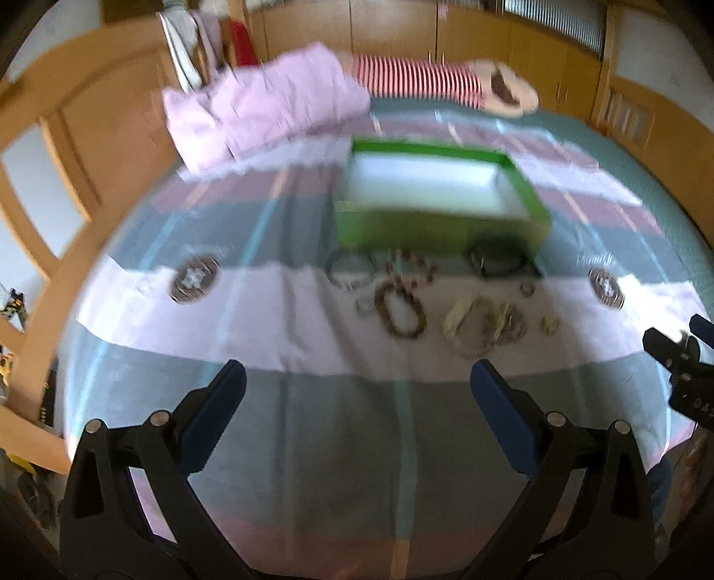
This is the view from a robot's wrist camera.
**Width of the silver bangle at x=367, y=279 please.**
63 mm.

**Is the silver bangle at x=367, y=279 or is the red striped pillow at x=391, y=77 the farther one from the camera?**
The red striped pillow.

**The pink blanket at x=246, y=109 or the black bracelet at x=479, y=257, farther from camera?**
The pink blanket.

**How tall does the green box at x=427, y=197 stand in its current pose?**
69 mm.

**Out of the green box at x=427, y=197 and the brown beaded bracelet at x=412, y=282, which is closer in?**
The brown beaded bracelet.

